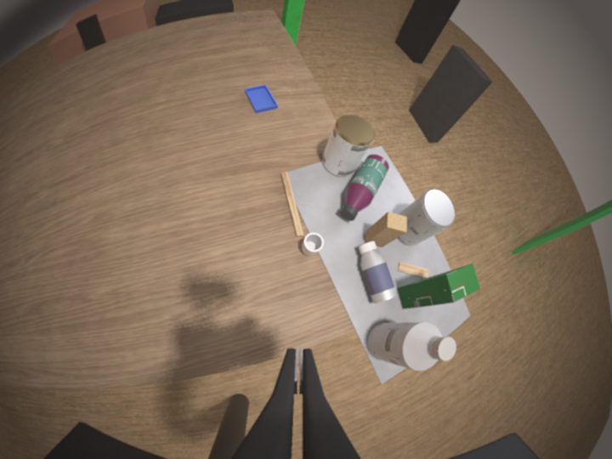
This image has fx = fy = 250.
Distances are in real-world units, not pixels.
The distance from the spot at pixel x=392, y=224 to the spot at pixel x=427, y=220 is 65 millimeters.
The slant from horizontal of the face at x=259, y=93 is 1°.
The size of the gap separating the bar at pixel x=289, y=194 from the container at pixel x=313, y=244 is 11 millimeters.
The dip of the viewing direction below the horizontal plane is 68°.
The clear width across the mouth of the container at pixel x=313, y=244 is 27 millimeters.
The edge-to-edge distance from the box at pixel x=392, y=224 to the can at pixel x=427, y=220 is 26 millimeters.
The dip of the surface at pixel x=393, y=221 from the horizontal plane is 0°.
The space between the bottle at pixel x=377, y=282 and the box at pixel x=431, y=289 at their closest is 18 millimeters.
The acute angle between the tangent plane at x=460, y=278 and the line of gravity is 90°.
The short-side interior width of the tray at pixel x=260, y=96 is 48 millimeters.
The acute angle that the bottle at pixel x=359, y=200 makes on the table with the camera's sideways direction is 58°.
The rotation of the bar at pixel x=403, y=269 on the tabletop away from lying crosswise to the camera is 12°.
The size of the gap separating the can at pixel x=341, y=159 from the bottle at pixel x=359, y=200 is 6 millimeters.
